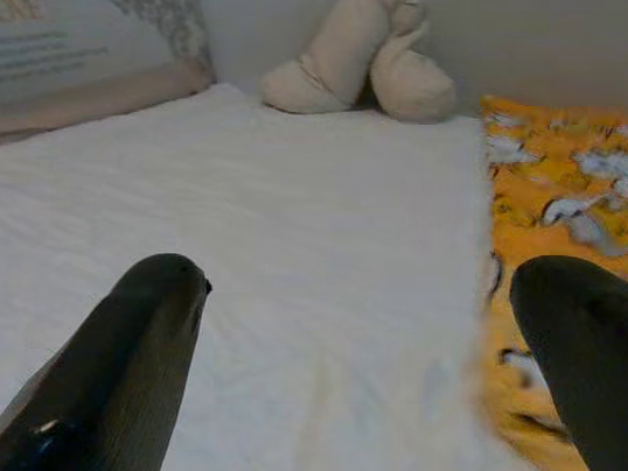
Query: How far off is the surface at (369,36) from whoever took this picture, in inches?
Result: 42.2 inches
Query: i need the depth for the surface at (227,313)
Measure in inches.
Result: 16.9 inches
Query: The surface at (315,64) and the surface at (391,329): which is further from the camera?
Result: The surface at (315,64)
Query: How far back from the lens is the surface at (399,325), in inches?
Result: 16.3 inches
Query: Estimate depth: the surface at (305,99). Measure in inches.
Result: 44.1 inches
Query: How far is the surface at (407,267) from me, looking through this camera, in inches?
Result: 20.0 inches
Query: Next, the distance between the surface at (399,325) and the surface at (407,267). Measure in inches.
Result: 4.2 inches
